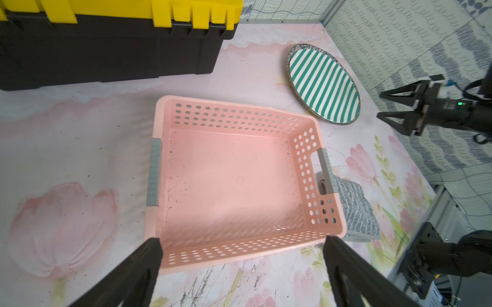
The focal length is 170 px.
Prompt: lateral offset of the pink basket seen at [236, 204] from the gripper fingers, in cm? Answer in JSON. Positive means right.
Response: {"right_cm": -1.1}

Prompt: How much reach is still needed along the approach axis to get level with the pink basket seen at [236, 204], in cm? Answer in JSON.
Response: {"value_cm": 17.6}

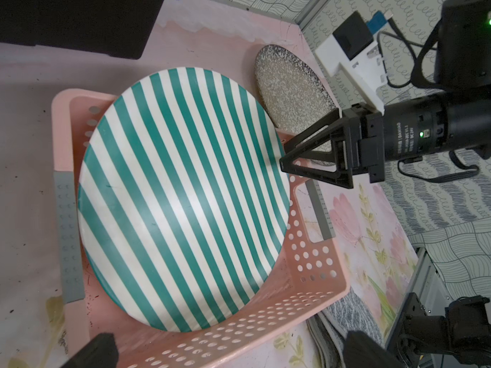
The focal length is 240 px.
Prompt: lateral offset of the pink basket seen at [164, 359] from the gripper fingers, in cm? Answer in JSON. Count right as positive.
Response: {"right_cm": -5.5}

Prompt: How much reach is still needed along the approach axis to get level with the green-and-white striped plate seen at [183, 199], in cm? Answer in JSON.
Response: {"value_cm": 15.7}

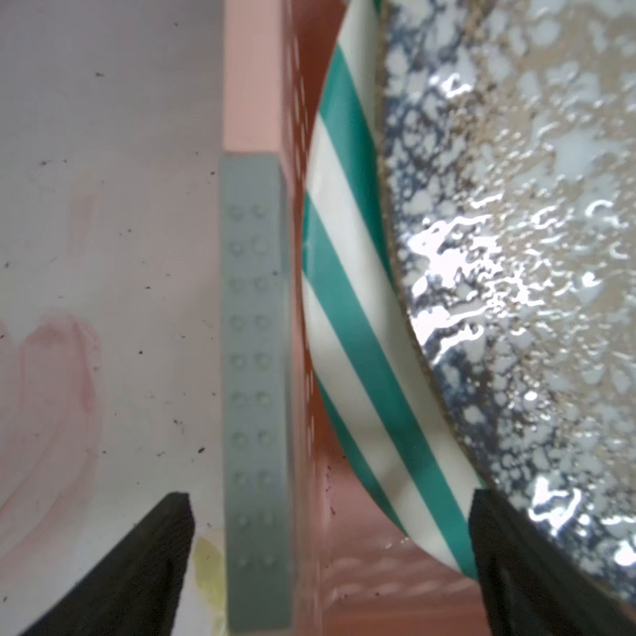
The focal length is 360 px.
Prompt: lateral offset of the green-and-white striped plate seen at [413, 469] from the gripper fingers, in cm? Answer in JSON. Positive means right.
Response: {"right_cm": 2.7}

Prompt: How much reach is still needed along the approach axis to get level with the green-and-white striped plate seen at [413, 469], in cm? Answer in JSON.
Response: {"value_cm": 1.9}

